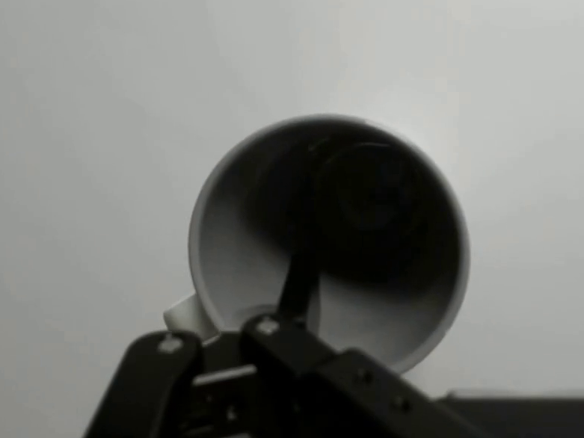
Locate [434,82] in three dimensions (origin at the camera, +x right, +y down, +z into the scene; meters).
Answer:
(0.070, -0.068, 0.264)

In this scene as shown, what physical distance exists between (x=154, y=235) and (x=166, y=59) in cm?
9.4

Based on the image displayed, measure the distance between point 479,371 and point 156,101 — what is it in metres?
0.224

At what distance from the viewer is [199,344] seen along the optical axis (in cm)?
11.3

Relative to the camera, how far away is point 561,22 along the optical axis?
0.245m

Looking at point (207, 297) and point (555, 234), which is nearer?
point (207, 297)

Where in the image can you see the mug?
(375, 315)

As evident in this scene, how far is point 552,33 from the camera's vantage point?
0.247 metres

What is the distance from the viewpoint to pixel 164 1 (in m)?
0.286

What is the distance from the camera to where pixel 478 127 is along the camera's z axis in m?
0.263

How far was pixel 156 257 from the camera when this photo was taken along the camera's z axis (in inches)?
12.42

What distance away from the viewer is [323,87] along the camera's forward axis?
276mm

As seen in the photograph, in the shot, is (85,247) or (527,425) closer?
(527,425)

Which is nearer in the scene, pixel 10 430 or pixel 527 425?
pixel 527 425

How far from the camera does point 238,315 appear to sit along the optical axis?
18.6 centimetres

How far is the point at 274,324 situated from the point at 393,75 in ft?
0.607

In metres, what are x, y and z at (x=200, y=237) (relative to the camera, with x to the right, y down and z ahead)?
(-0.026, 0.005, 0.168)

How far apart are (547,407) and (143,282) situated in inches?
10.35
